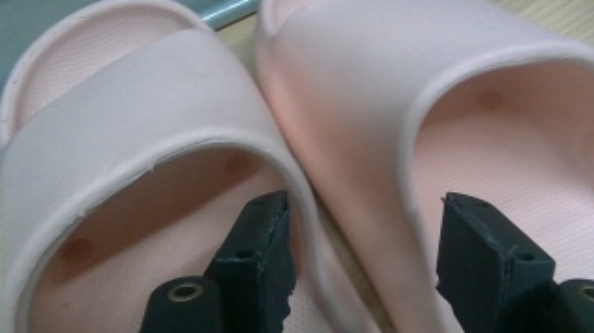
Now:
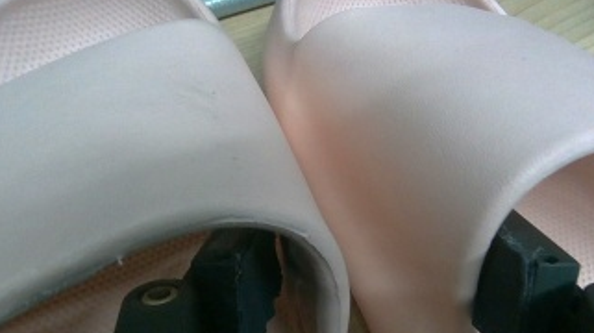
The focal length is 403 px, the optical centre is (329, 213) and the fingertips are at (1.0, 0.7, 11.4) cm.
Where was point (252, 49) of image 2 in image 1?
[246, 50]
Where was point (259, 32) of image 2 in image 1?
[250, 36]
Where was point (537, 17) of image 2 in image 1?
out of view
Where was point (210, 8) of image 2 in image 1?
[208, 22]
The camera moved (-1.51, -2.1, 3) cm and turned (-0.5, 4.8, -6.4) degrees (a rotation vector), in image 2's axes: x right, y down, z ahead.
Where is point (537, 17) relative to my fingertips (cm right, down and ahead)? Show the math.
Match in image 1: out of view, so can't triangulate
Depth ≈ 20.9 cm
Right of the camera ≈ 10.9 cm
Down from the camera ≈ -10.3 cm
From the fingertips = (right, down, depth) − fingertips = (10.9, -10.3, 20.9) − (1.0, 0.7, 11.4) = (9.9, -11.0, 9.5) cm
Between the fingers? no
